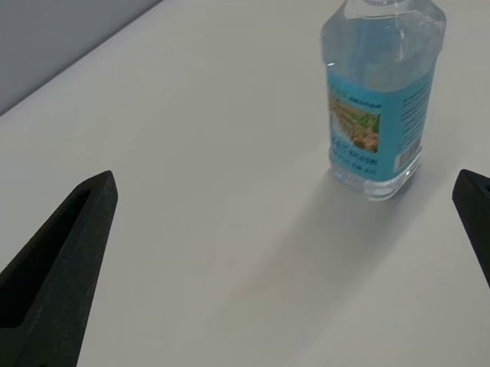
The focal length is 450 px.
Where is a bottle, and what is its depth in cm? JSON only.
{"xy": [384, 30], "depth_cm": 23.1}
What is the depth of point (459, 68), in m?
0.390
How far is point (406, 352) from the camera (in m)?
0.266
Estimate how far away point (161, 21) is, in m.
0.520
